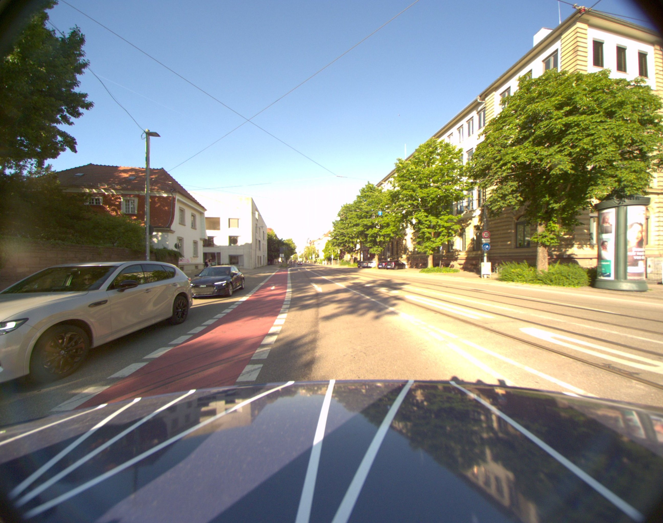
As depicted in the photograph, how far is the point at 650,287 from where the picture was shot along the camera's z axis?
1273cm

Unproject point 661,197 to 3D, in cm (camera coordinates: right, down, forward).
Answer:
(2648, -539, 1876)

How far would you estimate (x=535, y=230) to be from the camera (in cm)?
1460

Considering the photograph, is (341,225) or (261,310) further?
(341,225)

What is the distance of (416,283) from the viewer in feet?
52.1

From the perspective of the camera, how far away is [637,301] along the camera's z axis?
9366mm

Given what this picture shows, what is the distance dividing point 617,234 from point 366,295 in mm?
12301

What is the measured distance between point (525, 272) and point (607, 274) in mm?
3959

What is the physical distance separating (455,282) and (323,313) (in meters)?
13.3

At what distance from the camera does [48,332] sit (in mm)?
3110

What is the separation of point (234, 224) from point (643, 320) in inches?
1852

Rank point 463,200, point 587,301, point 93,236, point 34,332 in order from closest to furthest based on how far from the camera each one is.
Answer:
point 34,332
point 587,301
point 93,236
point 463,200

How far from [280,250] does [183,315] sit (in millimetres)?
69284

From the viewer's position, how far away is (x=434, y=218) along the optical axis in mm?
24139

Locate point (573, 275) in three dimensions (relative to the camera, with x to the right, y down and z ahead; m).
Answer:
(13.03, 0.62, 12.60)

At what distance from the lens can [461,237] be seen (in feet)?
97.5

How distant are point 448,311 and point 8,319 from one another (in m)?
9.05

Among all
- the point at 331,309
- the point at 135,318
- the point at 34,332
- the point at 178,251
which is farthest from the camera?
the point at 178,251

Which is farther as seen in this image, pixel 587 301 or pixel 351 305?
pixel 587 301

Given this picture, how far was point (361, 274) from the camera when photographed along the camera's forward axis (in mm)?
25133

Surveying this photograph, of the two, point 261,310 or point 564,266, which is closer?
point 261,310

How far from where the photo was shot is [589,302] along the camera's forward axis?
8868 mm

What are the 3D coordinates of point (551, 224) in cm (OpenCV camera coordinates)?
(1342, -244, 1429)
